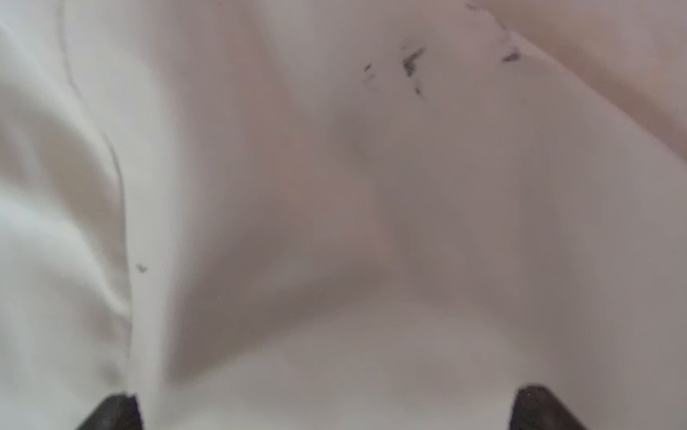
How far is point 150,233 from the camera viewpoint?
11.9 centimetres

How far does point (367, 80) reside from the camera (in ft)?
0.41

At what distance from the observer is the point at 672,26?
5.47 inches

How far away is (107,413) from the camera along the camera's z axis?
3.56 inches

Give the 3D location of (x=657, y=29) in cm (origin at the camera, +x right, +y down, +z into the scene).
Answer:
(8.1, -4.6, 13.9)

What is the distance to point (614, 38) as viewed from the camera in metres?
0.14

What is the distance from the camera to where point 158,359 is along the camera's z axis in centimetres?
12.0

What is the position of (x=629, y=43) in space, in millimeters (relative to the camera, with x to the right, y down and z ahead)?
(74, -42, 139)

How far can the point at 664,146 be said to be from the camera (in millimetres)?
132

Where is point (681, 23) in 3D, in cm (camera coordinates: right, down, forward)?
(8.7, -4.7, 13.9)

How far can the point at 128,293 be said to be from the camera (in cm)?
12.2

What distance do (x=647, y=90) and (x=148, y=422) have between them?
14.1cm

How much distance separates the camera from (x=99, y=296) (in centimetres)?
12.1
